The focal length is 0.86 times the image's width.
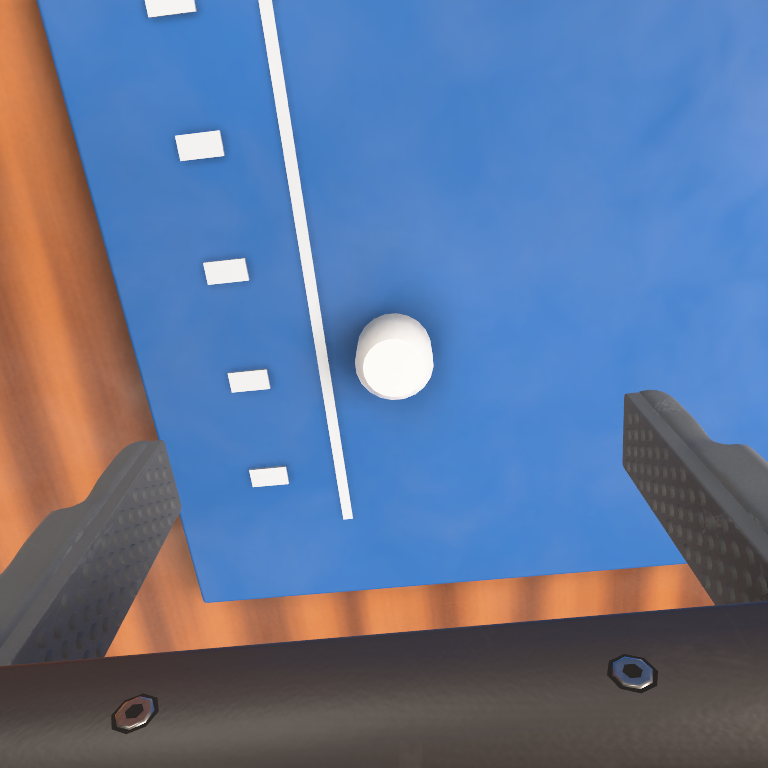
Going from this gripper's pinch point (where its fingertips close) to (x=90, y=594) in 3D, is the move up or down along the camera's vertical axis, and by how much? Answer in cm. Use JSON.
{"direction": "down", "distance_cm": 2.1}

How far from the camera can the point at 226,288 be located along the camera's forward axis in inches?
9.56

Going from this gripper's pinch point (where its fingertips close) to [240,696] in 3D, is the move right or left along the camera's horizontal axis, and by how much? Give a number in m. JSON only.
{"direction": "left", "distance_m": 0.017}

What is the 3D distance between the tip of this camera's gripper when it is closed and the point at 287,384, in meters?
0.104

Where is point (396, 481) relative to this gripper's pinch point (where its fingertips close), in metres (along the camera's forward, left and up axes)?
(0.111, -0.003, -0.024)

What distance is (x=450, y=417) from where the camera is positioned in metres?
0.262

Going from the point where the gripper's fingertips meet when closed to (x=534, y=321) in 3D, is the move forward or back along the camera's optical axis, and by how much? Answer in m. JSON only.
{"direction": "forward", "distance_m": 0.083}

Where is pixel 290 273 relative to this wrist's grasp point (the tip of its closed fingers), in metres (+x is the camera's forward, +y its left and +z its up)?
(0.077, 0.036, 0.057)

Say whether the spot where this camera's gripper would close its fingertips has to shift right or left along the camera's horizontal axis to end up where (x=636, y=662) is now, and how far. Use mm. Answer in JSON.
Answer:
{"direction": "right", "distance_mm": 23}

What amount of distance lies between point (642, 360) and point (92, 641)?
0.683ft

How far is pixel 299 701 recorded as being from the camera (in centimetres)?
6.7

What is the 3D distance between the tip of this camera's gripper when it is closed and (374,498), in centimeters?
11.9

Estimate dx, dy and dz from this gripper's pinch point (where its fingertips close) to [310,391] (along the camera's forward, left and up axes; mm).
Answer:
(96, 31, 14)

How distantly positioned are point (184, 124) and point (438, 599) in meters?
0.229

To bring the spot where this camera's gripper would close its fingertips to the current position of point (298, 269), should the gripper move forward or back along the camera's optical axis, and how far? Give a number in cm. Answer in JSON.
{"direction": "forward", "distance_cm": 7.7}

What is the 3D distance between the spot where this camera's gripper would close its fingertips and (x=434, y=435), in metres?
0.104

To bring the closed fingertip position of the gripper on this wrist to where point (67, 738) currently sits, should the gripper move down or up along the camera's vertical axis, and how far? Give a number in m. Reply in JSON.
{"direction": "down", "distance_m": 0.019}

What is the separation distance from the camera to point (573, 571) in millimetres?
291

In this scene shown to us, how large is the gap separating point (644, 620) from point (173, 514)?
12.1 cm

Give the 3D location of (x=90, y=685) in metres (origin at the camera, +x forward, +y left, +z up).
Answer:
(0.072, 0.032, -0.033)
